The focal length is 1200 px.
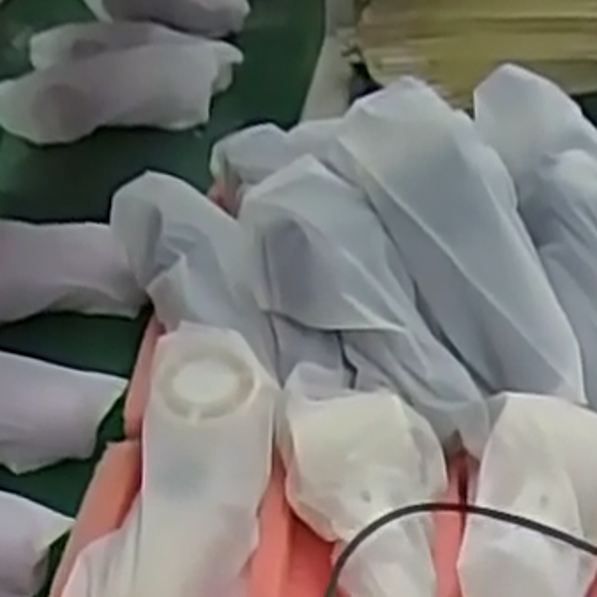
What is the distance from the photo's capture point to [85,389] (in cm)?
65.6

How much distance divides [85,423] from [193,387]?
113mm

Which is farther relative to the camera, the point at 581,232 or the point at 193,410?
the point at 581,232

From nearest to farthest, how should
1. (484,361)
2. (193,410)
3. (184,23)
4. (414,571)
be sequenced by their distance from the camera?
(414,571), (193,410), (484,361), (184,23)

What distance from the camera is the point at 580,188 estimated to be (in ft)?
2.095

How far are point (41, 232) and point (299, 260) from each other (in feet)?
0.716

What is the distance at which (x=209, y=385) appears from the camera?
568 mm

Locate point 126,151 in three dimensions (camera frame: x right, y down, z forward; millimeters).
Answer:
(-152, -129, 1083)

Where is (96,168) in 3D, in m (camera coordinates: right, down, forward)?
(-0.178, -0.113, 1.075)

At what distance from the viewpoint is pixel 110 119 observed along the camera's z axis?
3.487ft

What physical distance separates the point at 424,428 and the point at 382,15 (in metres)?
0.589

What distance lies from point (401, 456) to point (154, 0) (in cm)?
86.2

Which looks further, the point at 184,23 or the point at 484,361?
the point at 184,23

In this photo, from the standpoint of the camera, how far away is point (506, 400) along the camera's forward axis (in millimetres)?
580

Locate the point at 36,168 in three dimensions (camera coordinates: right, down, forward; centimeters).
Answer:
(-22.7, -11.1, 105.8)

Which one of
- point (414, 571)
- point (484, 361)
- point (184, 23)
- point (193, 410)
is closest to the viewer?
point (414, 571)

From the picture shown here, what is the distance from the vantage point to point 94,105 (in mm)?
1054

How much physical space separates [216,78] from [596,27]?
341 mm

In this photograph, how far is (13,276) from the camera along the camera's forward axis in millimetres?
759

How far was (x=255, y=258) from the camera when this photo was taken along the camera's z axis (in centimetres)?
64.4

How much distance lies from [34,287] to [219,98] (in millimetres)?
432

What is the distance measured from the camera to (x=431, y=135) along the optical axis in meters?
0.639

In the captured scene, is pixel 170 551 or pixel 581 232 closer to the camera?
pixel 170 551
